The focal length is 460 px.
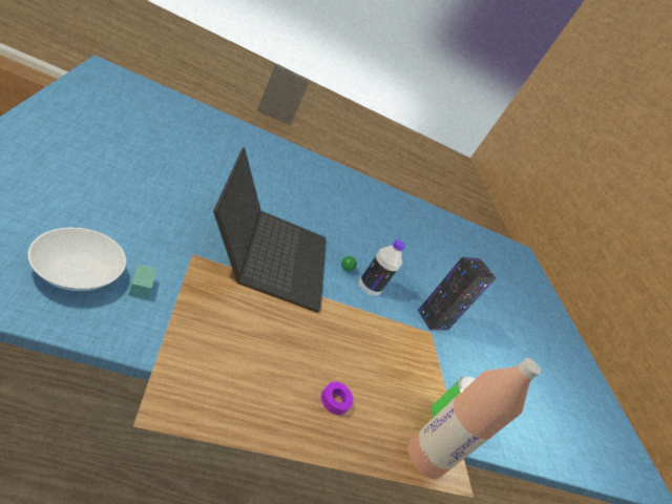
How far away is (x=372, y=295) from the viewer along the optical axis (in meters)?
1.219

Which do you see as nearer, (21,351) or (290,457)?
(290,457)

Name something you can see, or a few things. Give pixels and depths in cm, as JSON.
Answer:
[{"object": "bottle", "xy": [382, 268], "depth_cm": 116.6}, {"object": "bowl", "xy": [77, 258], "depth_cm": 87.2}, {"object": "box", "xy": [456, 293], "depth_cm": 115.5}, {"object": "laptop", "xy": [268, 245], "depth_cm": 115.6}]

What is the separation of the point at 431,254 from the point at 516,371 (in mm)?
814

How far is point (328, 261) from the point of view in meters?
1.241

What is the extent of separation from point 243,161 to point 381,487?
135.7 centimetres

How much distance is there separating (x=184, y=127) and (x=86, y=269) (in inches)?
27.35

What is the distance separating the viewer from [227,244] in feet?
3.134

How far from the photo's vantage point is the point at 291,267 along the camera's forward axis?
44.60 inches

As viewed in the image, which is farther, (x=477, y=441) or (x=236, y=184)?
(x=236, y=184)

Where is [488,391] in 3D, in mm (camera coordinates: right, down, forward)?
(253, 230, 757)

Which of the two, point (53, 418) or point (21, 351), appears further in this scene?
point (21, 351)

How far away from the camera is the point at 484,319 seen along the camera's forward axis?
1.387 m

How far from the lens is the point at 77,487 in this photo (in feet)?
4.316

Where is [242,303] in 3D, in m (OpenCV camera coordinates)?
(-0.202, 0.112, 0.984)

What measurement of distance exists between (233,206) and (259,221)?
8.01 inches

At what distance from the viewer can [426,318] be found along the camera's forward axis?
1.232 m

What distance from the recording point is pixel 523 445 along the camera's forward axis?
1057mm
